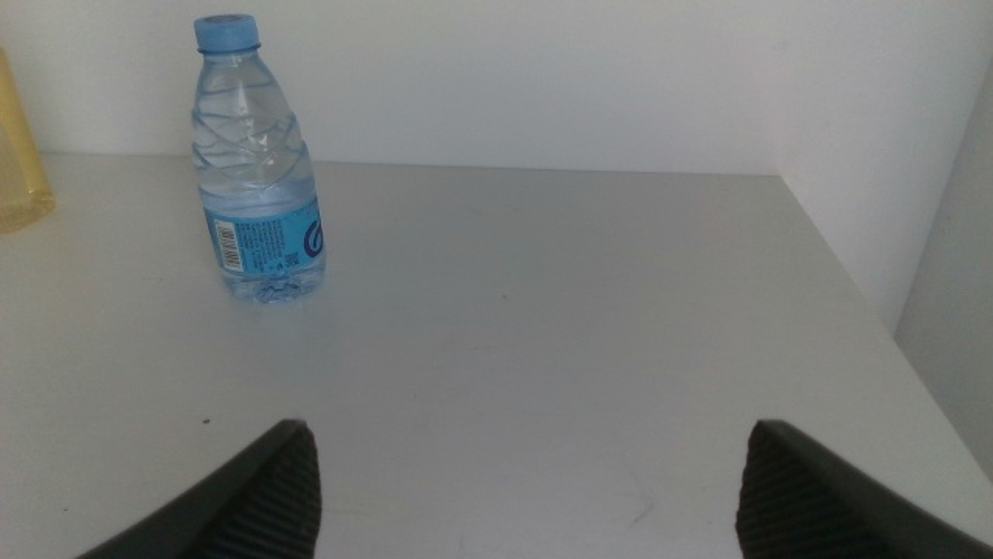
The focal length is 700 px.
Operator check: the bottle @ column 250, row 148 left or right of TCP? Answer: I'd say left.
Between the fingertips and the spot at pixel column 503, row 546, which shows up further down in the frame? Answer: In the frame, the spot at pixel column 503, row 546 appears further down.
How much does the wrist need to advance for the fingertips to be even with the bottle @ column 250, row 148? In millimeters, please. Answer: Close to 288 millimeters.
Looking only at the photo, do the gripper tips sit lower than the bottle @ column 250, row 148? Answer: Yes.
